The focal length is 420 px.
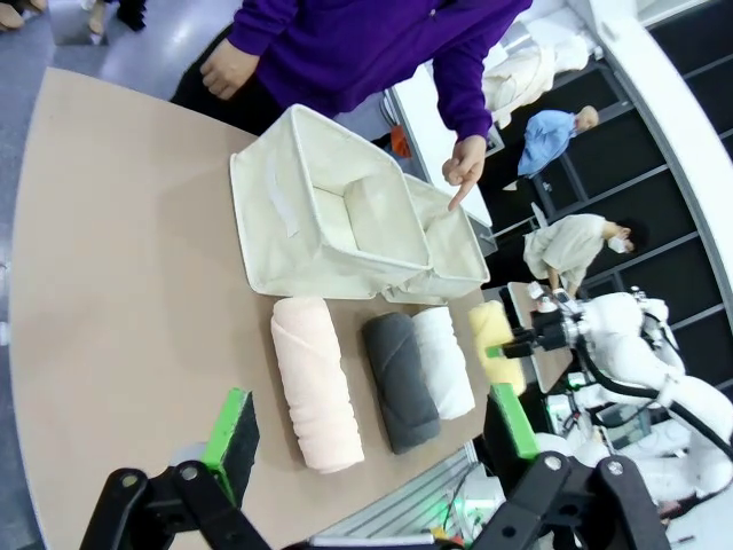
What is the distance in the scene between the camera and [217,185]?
1.775ft

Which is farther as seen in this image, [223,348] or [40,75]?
[40,75]

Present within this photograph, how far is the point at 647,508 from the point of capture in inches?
2.76

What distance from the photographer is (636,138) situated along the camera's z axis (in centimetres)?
391.8

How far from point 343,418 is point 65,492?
31.7 centimetres

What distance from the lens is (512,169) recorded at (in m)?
3.644

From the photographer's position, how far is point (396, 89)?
1.448m

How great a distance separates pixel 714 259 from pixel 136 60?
16.405ft

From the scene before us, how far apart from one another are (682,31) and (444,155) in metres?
4.673

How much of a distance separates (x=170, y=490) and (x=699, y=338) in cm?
469.3

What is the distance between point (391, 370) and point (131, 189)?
1.451 feet

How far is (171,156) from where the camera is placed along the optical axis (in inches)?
19.34

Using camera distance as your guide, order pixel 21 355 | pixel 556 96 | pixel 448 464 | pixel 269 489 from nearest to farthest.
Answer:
pixel 21 355 → pixel 269 489 → pixel 448 464 → pixel 556 96

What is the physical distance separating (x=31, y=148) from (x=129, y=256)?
0.173 meters

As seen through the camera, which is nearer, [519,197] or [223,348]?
[223,348]

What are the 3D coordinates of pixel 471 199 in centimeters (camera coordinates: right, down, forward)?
(42.8, -33.0, 162.3)

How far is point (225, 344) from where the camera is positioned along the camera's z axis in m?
0.458

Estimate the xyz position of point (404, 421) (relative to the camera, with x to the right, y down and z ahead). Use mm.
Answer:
(59, 209, 598)

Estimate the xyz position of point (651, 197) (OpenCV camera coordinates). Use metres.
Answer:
(3.176, -0.934, 3.791)

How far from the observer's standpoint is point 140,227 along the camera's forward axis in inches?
16.52

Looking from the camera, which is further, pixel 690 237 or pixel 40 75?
pixel 690 237

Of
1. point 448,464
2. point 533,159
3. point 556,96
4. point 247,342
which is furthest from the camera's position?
point 556,96

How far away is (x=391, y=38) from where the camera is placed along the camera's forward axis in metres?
0.620
